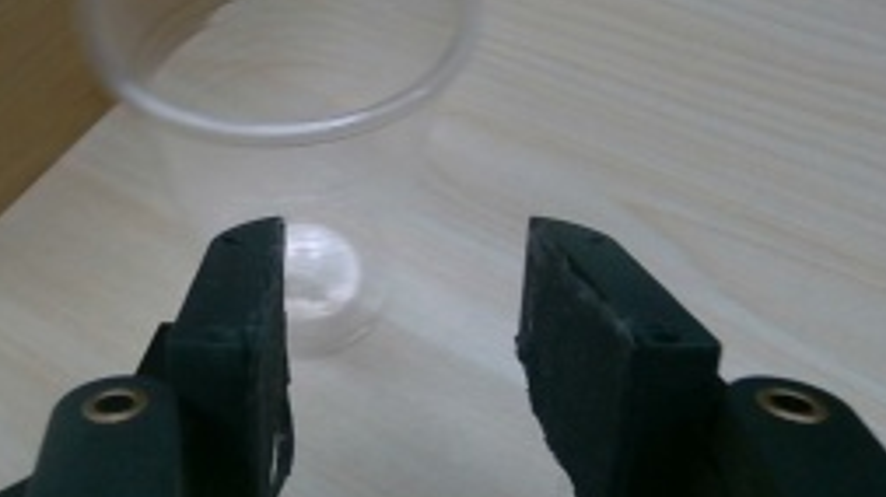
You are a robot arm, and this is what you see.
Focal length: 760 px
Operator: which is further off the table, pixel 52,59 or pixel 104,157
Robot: The one that's higher is pixel 52,59.
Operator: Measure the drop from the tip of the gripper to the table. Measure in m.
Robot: To bring its tips level with the table, the hand must descend 0.083 m.
